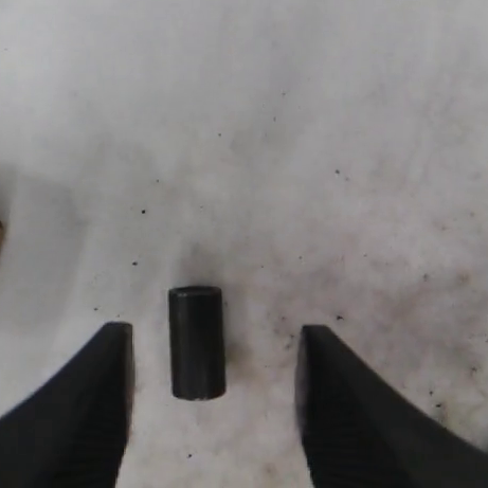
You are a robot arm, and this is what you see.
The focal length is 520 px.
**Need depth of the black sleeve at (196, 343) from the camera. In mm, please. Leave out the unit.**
166

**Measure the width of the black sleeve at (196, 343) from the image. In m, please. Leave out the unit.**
0.018

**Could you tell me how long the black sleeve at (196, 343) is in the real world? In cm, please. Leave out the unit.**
3.5

